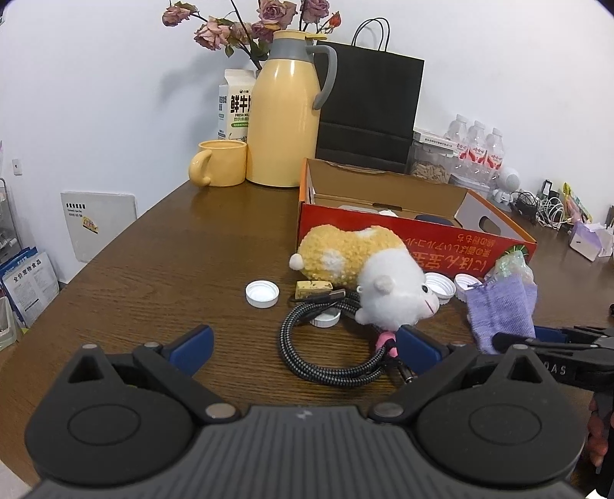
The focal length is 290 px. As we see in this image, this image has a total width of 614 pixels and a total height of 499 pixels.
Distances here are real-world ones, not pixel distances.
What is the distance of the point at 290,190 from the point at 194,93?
467mm

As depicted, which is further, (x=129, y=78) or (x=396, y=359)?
(x=129, y=78)

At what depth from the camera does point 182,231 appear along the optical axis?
0.355 meters

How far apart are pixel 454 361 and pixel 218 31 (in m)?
0.606

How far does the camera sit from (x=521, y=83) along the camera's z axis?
0.557 m

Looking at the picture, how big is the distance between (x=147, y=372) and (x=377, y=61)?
2.258 ft

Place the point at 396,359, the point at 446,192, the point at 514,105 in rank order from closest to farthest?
the point at 396,359
the point at 446,192
the point at 514,105

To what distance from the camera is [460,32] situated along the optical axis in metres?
0.519

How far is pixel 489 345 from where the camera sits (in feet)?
0.707

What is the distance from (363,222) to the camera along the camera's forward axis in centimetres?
28.7

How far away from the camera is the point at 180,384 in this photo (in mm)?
69

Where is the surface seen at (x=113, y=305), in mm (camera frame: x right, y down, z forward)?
(-180, 46, 223)

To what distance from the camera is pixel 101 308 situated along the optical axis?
0.217 m

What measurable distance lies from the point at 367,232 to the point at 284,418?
0.722ft

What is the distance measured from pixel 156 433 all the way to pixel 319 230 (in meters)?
0.231

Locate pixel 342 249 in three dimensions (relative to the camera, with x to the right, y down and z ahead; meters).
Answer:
(0.033, -0.006, 0.248)

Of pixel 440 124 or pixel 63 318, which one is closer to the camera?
pixel 63 318

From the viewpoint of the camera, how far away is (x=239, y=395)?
6.85 inches

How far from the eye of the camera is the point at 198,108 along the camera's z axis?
69.7cm

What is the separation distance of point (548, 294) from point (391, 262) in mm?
337

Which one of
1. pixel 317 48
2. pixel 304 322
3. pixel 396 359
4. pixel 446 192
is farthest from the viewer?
pixel 446 192

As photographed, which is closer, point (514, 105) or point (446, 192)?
point (446, 192)

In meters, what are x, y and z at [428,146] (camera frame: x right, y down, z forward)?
(0.282, -0.250, 0.577)
